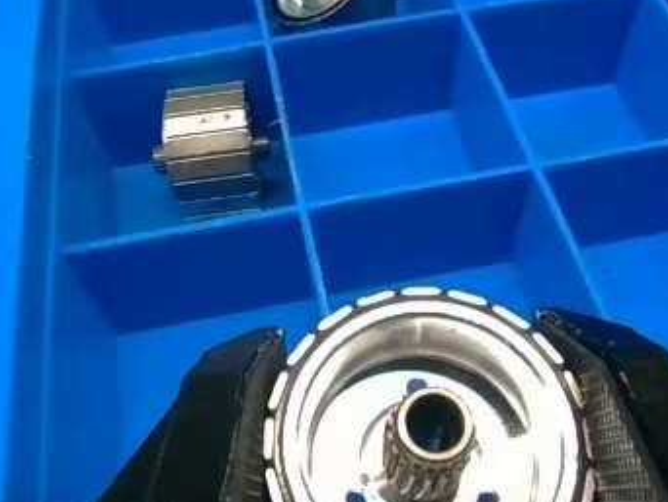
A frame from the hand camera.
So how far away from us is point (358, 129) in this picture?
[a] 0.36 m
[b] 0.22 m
b
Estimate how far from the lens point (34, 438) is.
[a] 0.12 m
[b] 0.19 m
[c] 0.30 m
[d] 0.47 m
a
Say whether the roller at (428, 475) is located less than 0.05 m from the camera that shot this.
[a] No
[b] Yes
a
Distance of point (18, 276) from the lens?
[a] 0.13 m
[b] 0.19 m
a
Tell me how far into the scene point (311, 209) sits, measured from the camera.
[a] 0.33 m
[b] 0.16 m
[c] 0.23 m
b
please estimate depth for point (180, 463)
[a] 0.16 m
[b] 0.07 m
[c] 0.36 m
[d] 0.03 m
b
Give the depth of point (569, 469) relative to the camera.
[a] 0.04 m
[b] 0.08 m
b
